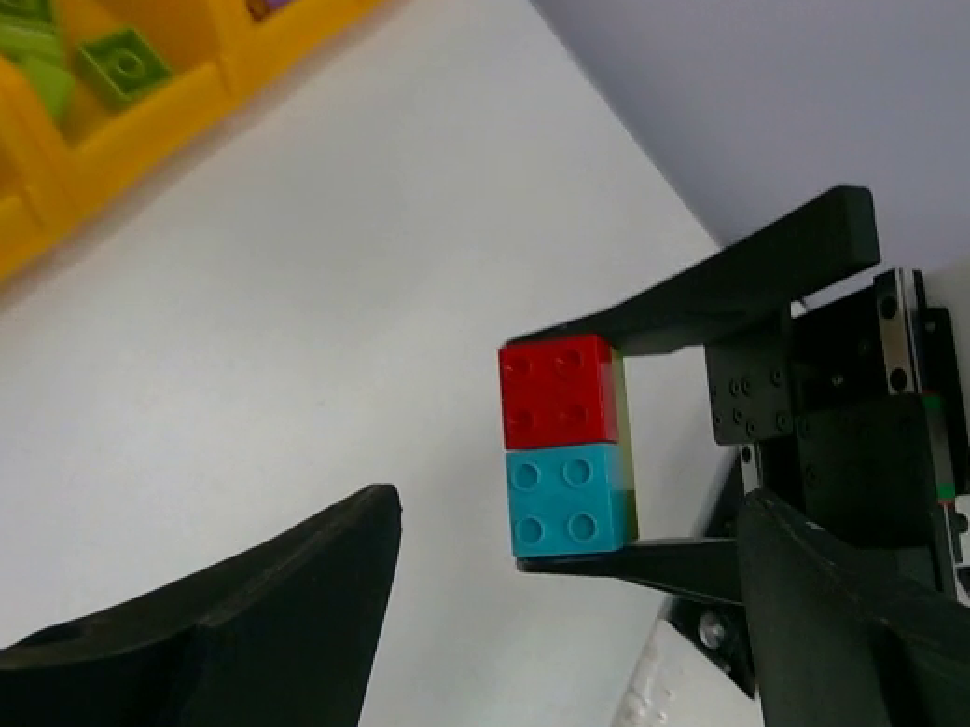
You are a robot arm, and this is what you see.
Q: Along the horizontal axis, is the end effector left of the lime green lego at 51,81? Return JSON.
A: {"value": false}
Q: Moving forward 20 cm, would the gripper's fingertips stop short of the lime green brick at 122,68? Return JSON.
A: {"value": true}
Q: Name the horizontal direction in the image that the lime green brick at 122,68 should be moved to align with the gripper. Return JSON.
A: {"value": "right"}
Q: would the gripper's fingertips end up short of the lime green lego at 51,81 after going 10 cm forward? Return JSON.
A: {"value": true}
